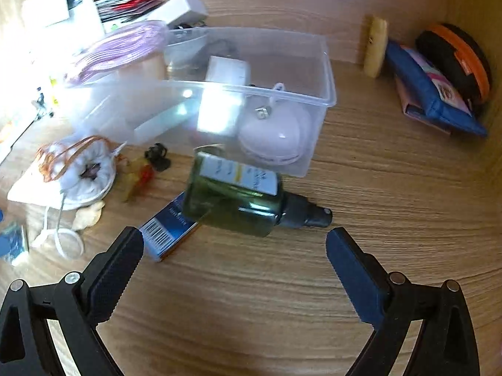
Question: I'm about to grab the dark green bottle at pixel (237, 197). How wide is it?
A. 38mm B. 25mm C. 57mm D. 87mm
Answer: A

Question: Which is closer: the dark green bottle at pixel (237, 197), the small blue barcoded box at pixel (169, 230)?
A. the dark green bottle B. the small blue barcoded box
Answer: A

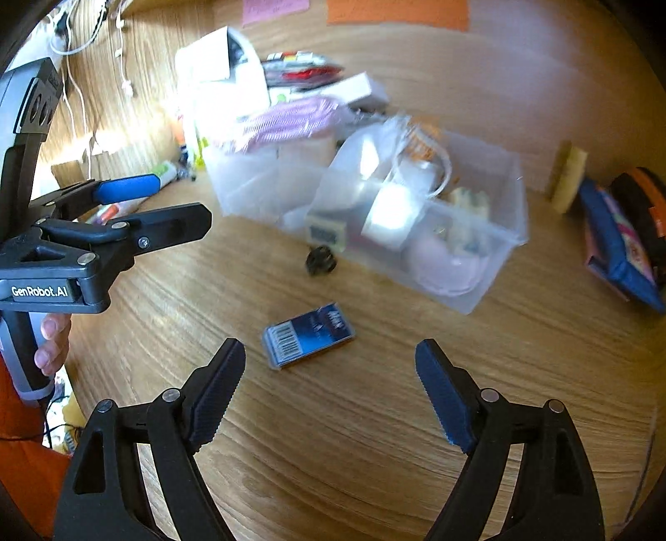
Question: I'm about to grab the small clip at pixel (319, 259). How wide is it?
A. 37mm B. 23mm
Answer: B

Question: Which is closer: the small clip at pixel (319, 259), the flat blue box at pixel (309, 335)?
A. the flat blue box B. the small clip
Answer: A

